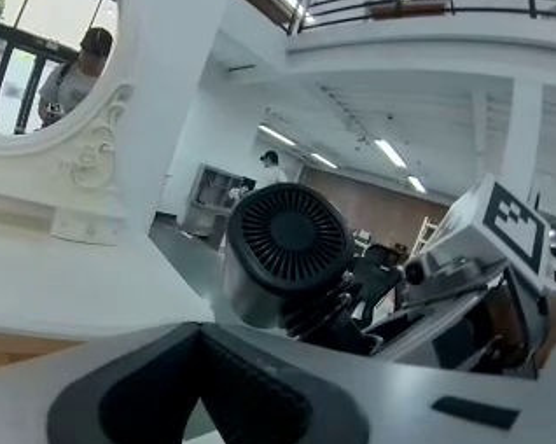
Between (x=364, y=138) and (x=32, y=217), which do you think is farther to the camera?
(x=364, y=138)

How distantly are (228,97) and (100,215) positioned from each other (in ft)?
12.33

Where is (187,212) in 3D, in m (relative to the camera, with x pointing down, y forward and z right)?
(-0.134, 3.766, -1.318)

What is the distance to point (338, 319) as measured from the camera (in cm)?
14.8

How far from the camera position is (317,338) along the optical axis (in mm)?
151

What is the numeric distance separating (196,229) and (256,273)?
397.7 cm

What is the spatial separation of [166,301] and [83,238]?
261mm

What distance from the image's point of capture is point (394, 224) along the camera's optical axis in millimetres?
5829

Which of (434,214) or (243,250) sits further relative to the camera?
(434,214)

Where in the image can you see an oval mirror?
(27, 42)

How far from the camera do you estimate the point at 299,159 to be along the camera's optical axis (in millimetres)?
5694

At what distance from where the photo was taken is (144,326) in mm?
370

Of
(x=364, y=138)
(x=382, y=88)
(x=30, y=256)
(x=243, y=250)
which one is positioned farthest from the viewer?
(x=364, y=138)

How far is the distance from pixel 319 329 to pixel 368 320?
8.291 ft

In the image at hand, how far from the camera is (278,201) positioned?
0.478 ft

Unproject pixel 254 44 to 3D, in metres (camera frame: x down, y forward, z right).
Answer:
(-1.895, 2.514, -0.151)

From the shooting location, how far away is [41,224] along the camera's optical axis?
46.4 centimetres

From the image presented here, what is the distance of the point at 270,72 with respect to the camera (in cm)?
306.6
